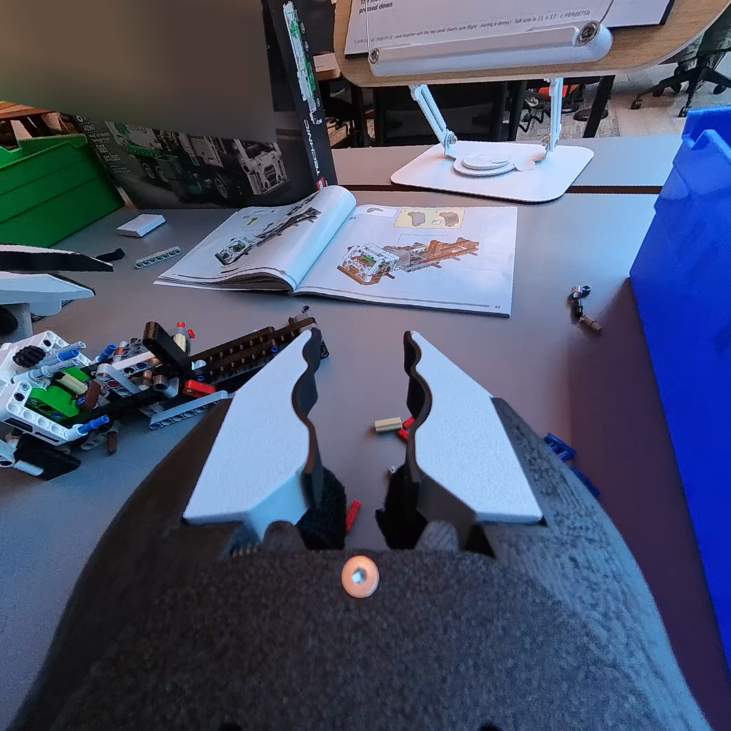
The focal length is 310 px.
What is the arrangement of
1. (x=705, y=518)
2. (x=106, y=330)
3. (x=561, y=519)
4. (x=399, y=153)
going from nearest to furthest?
(x=561, y=519) → (x=705, y=518) → (x=106, y=330) → (x=399, y=153)

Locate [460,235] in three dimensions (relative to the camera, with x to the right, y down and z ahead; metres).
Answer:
(0.098, -0.134, 0.317)

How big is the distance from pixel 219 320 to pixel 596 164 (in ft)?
1.562

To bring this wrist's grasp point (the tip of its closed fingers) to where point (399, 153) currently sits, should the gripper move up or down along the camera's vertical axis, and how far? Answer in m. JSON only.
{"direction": "up", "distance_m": 0.338}

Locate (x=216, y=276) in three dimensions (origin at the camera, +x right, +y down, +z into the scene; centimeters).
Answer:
(-16.3, -9.7, 33.4)

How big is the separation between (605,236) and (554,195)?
0.086m

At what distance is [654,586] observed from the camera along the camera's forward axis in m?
0.127

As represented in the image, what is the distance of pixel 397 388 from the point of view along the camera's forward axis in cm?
21.0

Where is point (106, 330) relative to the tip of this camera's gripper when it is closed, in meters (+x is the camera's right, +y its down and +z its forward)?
(-0.259, -0.020, 0.154)

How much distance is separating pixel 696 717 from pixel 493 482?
0.038 meters

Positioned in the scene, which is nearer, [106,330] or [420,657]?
[420,657]

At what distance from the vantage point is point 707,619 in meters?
0.119

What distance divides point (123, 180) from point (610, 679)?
2.293 ft

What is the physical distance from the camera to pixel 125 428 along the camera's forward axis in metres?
0.223

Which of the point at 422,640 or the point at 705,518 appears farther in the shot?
the point at 705,518

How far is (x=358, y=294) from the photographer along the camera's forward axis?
27.8 centimetres

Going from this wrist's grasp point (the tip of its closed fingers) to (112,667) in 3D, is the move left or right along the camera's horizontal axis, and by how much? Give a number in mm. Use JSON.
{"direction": "left", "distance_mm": 33}

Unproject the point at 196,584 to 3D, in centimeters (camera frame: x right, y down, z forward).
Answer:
(-2.7, 3.5, 4.9)

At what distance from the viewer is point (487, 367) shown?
210mm

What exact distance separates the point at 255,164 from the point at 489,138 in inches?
43.73

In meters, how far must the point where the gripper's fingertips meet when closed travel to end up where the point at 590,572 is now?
0.118

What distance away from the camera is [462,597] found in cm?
4.7

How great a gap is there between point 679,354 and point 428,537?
19.0cm

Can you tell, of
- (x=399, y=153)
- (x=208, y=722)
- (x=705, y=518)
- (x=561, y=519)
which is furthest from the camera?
(x=399, y=153)

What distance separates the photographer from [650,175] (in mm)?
341

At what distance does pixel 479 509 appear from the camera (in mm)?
63
